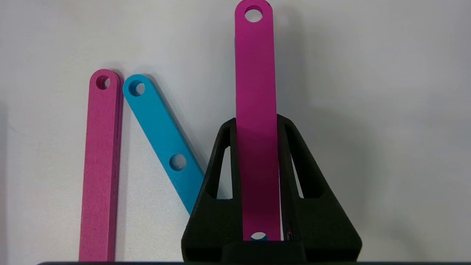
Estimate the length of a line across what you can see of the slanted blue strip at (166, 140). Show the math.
Physical size ~ 1.9 cm
Edge pixels: (153, 148), (181, 133)
Size in pixels = sqrt((181 - 153)**2 + (148 - 133)**2) = 32 px
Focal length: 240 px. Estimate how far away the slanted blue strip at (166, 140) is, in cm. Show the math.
Distance = focal length * physical size / size in pixels = 240 * 1.9 / 32 = 14.2 cm
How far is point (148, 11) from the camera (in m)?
0.15
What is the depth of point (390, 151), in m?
0.14
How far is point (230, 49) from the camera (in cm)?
14.7
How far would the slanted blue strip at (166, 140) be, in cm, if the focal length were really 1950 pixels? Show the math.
Distance = focal length * physical size / size in pixels = 1950 * 1.9 / 32 = 115.8 cm
